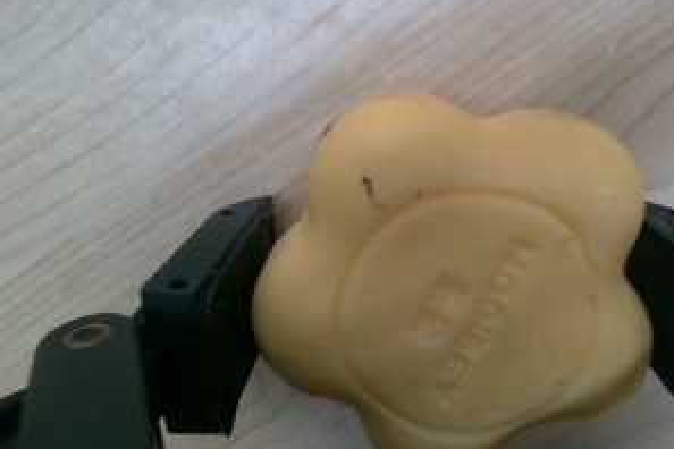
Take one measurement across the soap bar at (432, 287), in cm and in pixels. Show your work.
True size ~ 5.2 cm
Edges: (267, 266), (643, 314)
Size in the image = sqrt((643 - 267)**2 + (314 - 266)**2) = 379 px
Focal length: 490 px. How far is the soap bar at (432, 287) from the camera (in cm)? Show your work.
Distance from the camera = focal length * true size / size in the image = 490 * 5.2 / 379 = 6.7 cm
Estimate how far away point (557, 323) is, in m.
0.06
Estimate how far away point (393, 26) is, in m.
0.09
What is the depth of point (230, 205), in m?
0.10
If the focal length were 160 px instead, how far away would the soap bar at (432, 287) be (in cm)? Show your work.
Distance from the camera = focal length * true size / size in the image = 160 * 5.2 / 379 = 2.2 cm
